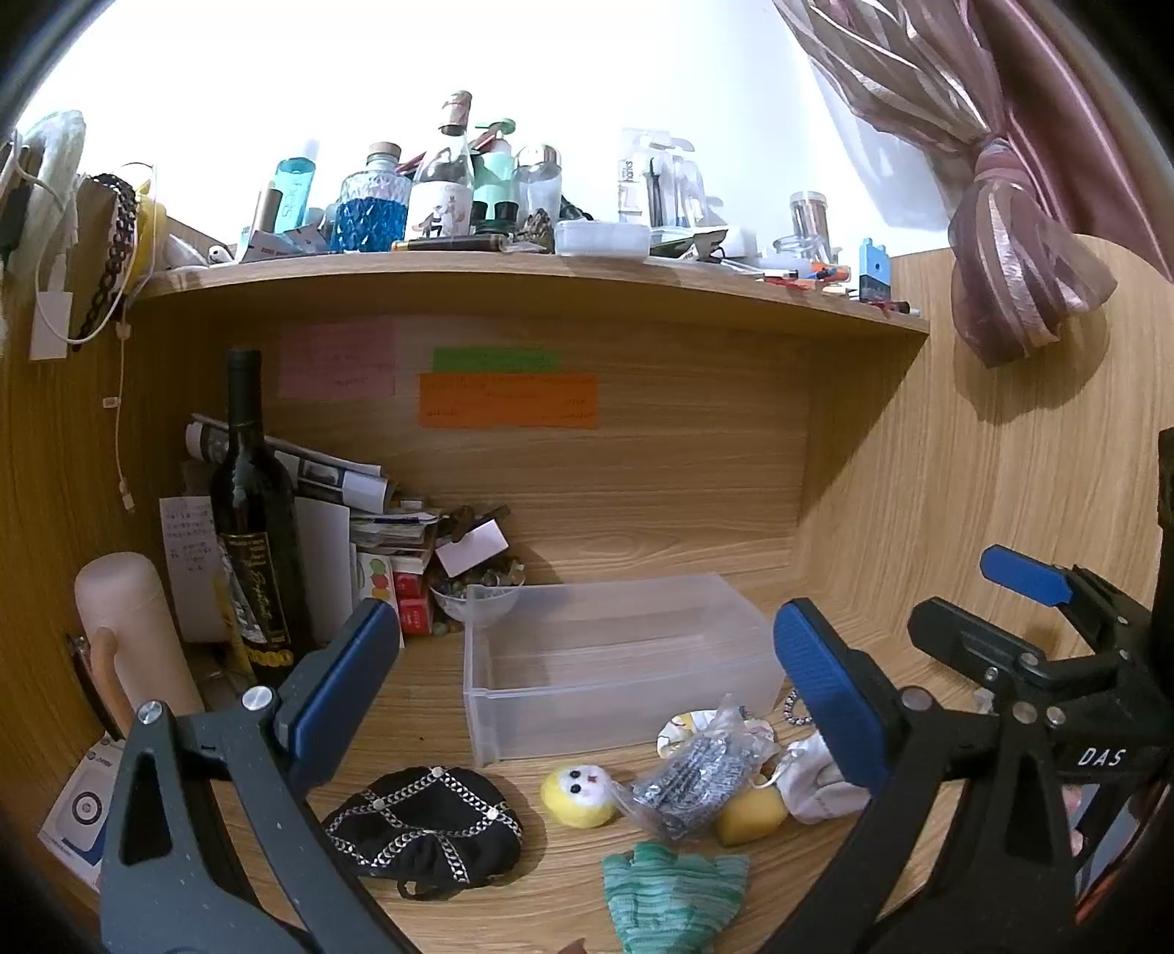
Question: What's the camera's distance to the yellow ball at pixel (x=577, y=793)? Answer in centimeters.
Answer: 22.0 centimeters.

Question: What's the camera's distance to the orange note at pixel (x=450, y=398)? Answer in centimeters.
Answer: 48.6 centimeters.

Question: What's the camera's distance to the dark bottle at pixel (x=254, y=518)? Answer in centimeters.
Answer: 25.6 centimeters.

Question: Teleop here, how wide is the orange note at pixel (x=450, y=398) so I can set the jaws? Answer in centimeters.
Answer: 6.1 centimeters.

